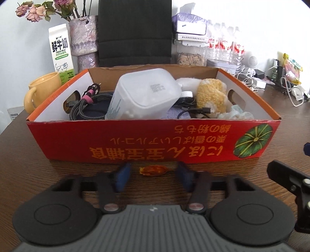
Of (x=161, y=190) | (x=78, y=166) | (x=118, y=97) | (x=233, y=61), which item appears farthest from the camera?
(x=233, y=61)

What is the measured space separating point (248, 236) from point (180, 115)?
18.7cm

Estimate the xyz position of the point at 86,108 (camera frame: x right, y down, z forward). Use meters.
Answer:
(-0.110, -0.033, 0.214)

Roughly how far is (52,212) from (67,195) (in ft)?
0.050

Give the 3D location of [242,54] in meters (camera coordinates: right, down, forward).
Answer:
(0.367, -0.313, 0.459)

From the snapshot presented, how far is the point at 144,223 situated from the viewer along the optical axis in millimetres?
49

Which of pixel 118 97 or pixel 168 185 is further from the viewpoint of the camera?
pixel 168 185

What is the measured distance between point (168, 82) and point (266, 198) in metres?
0.129

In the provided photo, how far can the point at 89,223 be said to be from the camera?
4.5 cm

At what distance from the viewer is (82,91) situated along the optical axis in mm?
275

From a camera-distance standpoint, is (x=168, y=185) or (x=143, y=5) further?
(x=143, y=5)

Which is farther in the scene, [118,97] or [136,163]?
[136,163]

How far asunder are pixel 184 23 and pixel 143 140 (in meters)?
0.408

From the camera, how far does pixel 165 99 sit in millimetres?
128

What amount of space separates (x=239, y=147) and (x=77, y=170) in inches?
8.07

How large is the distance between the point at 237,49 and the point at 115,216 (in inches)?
25.31

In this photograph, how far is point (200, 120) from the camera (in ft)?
0.415

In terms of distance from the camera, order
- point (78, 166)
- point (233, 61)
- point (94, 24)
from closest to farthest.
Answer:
point (78, 166) < point (94, 24) < point (233, 61)

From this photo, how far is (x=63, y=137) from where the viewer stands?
13.7 cm

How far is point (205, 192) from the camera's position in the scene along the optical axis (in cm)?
7.0

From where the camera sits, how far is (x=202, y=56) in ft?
1.416

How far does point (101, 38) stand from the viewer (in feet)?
1.319

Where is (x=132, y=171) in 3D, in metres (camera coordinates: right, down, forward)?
(-0.025, 0.049, 0.163)
